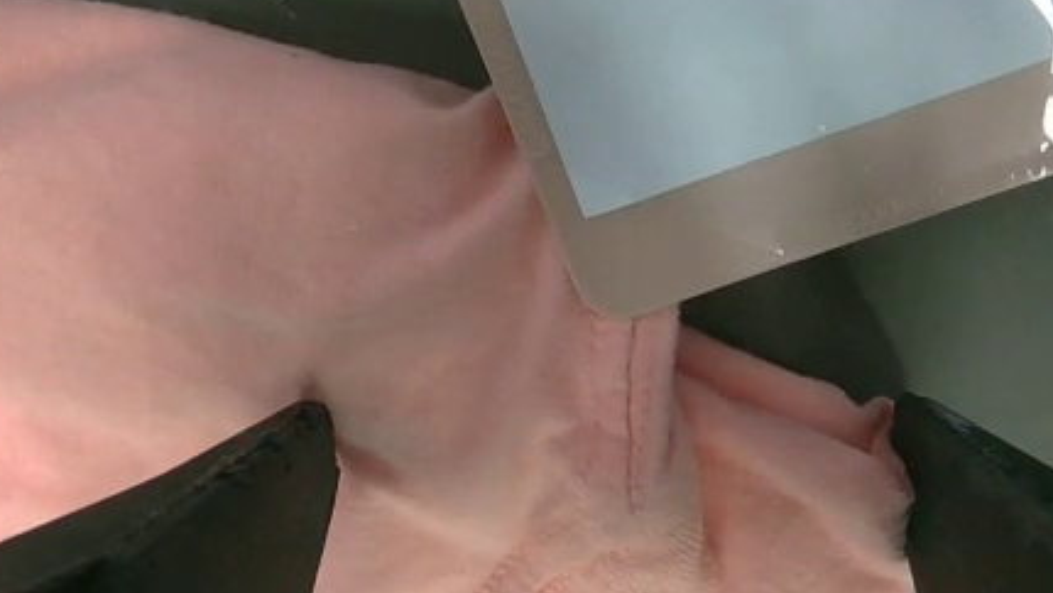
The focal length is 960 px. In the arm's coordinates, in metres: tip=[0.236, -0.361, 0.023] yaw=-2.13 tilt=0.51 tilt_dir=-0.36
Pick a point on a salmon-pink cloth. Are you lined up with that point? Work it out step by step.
Salmon-pink cloth: pixel (108, 231)
Where the gripper would land: (608, 423)
Gap right in the image ≈ -0.068 m
Gap up in the image ≈ 0.034 m
Image right, in the arm's axes = (cos(yaw), sin(yaw)) = (cos(-2.13), sin(-2.13)) = (-0.531, -0.848)
Image up, in the arm's axes = (-sin(yaw), cos(yaw)) = (0.848, -0.531)
Move = gap right × image right + gap up × image up = -0.068 × (-0.531, -0.848) + 0.034 × (0.848, -0.531) = (0.065, 0.040) m
Target = tip + move = (0.236, -0.361) + (0.065, 0.040) = (0.301, -0.321) m
Distance to move = √(0.065² + 0.040²) = 0.076 m
Lined up (within 0.02 m)? 0.076 ≥ 0.02, so no
